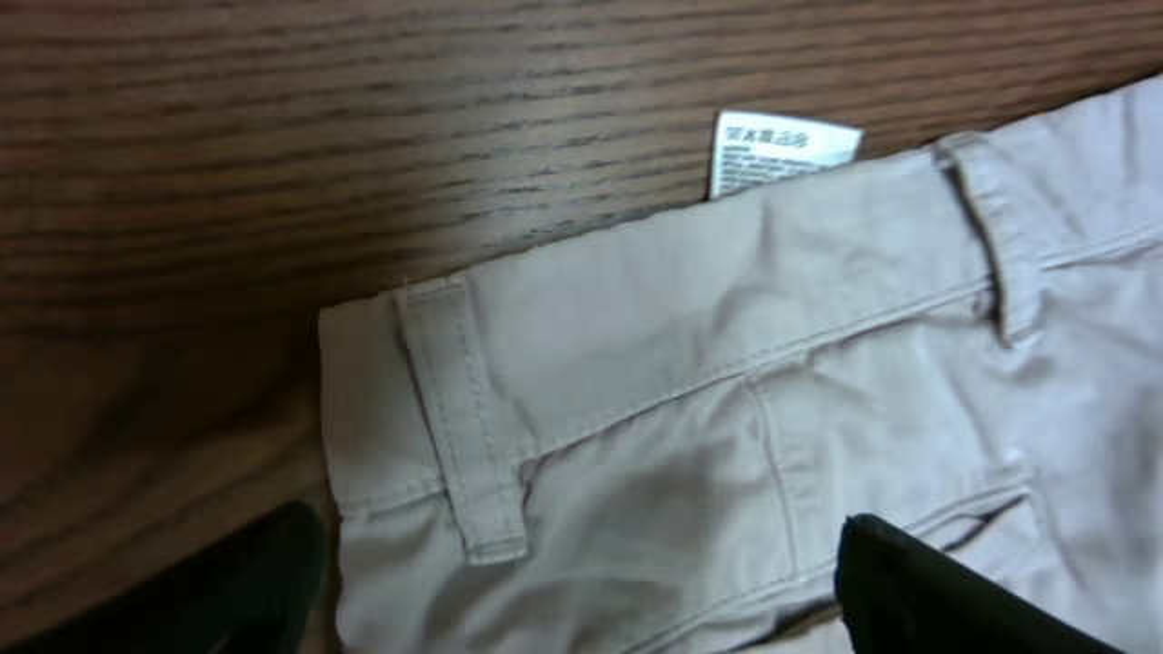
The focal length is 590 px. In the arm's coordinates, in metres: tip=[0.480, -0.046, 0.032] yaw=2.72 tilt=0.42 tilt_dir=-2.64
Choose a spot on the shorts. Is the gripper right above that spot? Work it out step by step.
Shorts: at (833, 346)
Spot straight below the gripper: (534, 456)
Offset right in the image ≈ 0.077 m
Offset up in the image ≈ 0.023 m
Image right, in the arm's axes = (cos(yaw), sin(yaw)) = (cos(2.72), sin(2.72)) = (-0.912, 0.409)
Image up, in the arm's axes = (-sin(yaw), cos(yaw)) = (-0.409, -0.912)
Move = offset right * image right + offset up * image up = 0.077 * (-0.912, 0.409) + 0.023 * (-0.409, -0.912) = (-0.080, 0.011) m
New position = tip + move = (0.480, -0.046) + (-0.080, 0.011) = (0.400, -0.035) m
Length of the move = sqrt((-0.080)^2 + 0.011^2) = 0.081 m
Lined up (within 0.02 m)? 0.081 >= 0.02, so no
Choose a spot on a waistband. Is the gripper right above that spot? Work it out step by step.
Waistband: at (491, 362)
Spot straight below the gripper: (534, 456)
Offset right in the image ≈ -0.009 m
Offset up in the image ≈ 0.022 m
Image right, in the arm's axes = (cos(yaw), sin(yaw)) = (cos(2.72), sin(2.72)) = (-0.912, 0.409)
Image up, in the arm's axes = (-sin(yaw), cos(yaw)) = (-0.409, -0.912)
Move = offset right * image right + offset up * image up = -0.009 * (-0.912, 0.409) + 0.022 * (-0.409, -0.912) = (-0.001, -0.024) m
New position = tip + move = (0.480, -0.046) + (-0.001, -0.024) = (0.479, -0.070) m
Length of the move = sqrt((-0.001)^2 + (-0.024)^2) = 0.024 m
Lined up (within 0.02 m)? 0.024 >= 0.02, so no
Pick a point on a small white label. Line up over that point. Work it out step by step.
Small white label: at (773, 148)
Spot straight below the gripper: (534, 456)
Offset right in the image ≈ 0.056 m
Offset up in the image ≈ 0.070 m
Image right, in the arm's axes = (cos(yaw), sin(yaw)) = (cos(2.72), sin(2.72)) = (-0.912, 0.409)
Image up, in the arm's axes = (-sin(yaw), cos(yaw)) = (-0.409, -0.912)
Move = offset right * image right + offset up * image up = 0.056 * (-0.912, 0.409) + 0.070 * (-0.409, -0.912) = (-0.080, -0.041) m
New position = tip + move = (0.480, -0.046) + (-0.080, -0.041) = (0.400, -0.087) m
Length of the move = sqrt((-0.080)^2 + (-0.041)^2) = 0.090 m
Lined up to begin with (within 0.02 m)? 0.090 >= 0.02, so no
